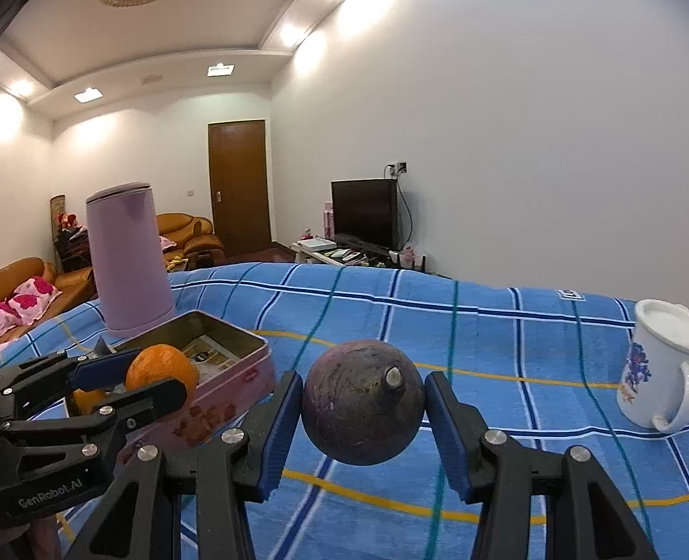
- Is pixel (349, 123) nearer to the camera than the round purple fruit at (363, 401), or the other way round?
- The round purple fruit at (363, 401).
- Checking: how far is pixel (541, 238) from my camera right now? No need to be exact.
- 108 centimetres.
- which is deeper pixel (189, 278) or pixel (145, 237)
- Pixel (189, 278).
